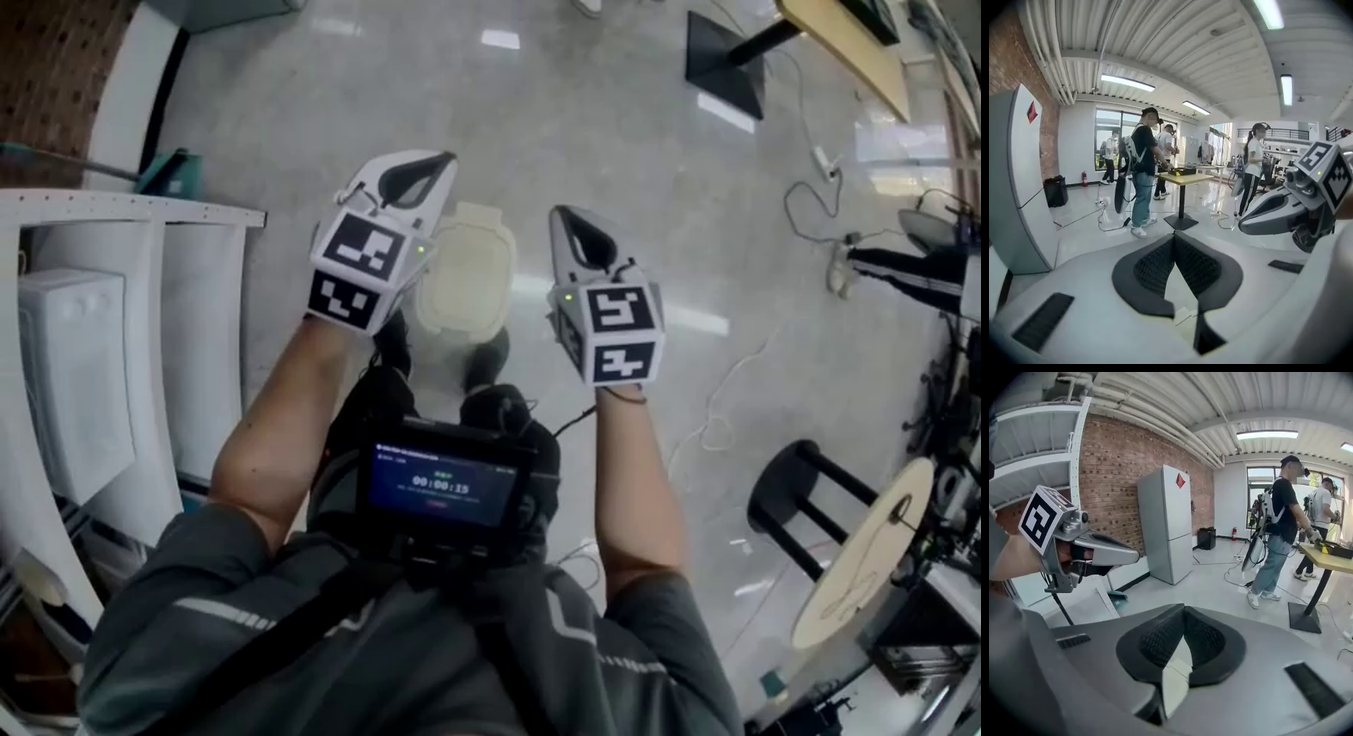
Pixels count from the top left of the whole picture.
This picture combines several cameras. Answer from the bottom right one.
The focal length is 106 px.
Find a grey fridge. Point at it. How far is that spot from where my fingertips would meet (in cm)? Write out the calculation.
Where the fingertips would meet: pixel (1179, 603), depth ≈ 10.7 cm
Grey fridge: pixel (1168, 521), depth ≈ 114.1 cm
Ahead = object depth - fingertip depth = 114.1 - 10.7 = 103.4 cm
Right of the fingertips ≈ -19.0 cm
Down from the fingertips ≈ -40.1 cm
Straight-line distance = √(ahead² + right² + down²) = √(103.4² + (-19.0)² + (-40.1)²) = 112.5 cm
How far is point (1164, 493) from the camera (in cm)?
103.3
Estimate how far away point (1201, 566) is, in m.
1.997
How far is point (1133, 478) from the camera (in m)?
1.227
